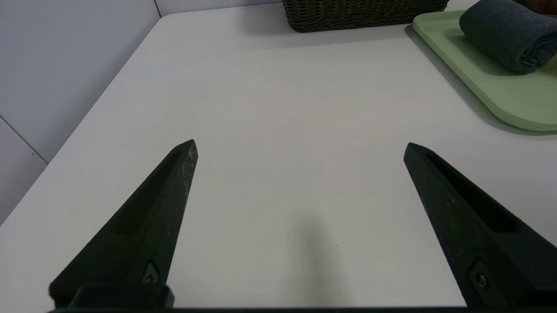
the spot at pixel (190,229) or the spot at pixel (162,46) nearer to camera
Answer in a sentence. The spot at pixel (190,229) is in front.
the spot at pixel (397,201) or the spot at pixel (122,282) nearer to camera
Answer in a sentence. The spot at pixel (122,282) is in front.
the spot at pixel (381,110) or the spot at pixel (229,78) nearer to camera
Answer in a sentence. The spot at pixel (381,110) is in front.
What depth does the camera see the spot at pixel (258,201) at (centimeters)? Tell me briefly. About 21.7cm from the camera.
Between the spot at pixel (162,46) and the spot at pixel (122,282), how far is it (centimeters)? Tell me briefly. Approximately 46.2cm.
